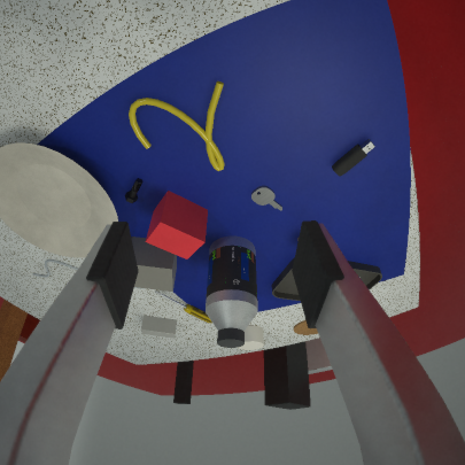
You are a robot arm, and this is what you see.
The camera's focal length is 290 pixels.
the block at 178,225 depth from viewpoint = 28.6 cm.
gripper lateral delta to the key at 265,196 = 5.4 cm right.
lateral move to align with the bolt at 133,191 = 8.6 cm left.
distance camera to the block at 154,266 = 34.0 cm.
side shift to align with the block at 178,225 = 3.6 cm left.
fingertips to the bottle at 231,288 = 21.1 cm.
